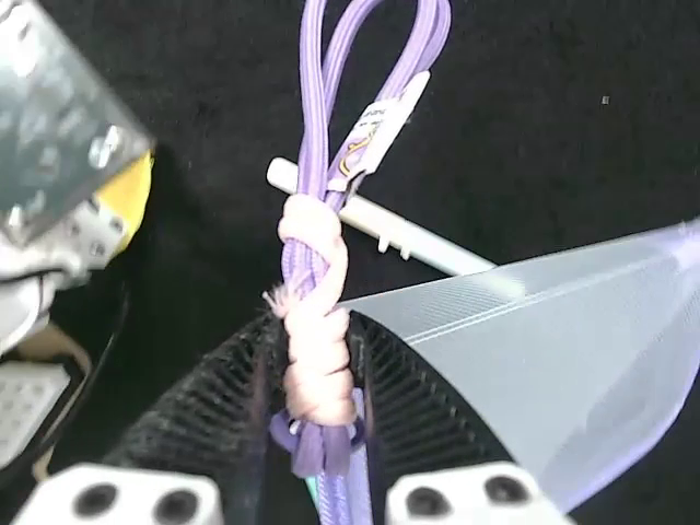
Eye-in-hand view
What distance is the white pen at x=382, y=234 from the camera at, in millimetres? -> 256 mm
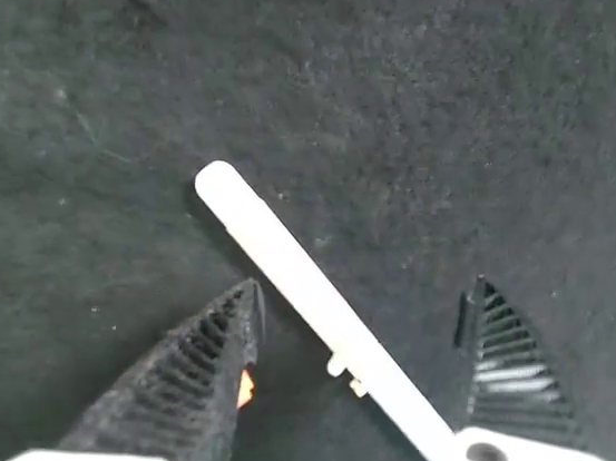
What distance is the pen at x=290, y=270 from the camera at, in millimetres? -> 147 mm
